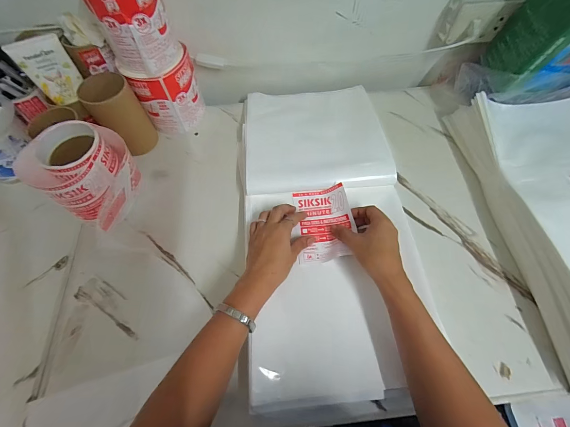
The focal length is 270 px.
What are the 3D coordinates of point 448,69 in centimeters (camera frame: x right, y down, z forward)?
(35.2, -31.1, 58.8)

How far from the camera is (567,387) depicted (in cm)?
35.8

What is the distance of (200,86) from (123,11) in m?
0.21

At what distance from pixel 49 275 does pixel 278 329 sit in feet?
1.26

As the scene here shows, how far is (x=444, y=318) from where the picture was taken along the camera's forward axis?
399mm

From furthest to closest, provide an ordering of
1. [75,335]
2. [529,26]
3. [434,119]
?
[434,119] → [529,26] → [75,335]

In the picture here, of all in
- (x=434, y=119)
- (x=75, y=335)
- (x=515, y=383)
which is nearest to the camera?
(x=515, y=383)

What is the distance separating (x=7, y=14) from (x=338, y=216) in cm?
77.5

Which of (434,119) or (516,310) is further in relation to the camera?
(434,119)

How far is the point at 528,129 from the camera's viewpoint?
0.48 metres

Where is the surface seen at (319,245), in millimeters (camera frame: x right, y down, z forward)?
(55, 51, 431)

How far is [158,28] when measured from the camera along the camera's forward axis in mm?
417

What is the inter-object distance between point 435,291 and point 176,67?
56.4cm

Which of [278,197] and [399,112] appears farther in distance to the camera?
[399,112]

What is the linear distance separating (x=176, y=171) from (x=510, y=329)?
0.62 meters

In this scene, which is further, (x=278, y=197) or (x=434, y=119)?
(x=434, y=119)

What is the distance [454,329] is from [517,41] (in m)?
0.50

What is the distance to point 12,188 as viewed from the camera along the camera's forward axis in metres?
0.49

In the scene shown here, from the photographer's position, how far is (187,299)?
1.306ft

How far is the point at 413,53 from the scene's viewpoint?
59.3cm

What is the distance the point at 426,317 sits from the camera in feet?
1.04

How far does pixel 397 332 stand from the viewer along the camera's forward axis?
1.070 feet

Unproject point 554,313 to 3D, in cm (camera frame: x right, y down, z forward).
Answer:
(36.7, 13.6, 37.2)
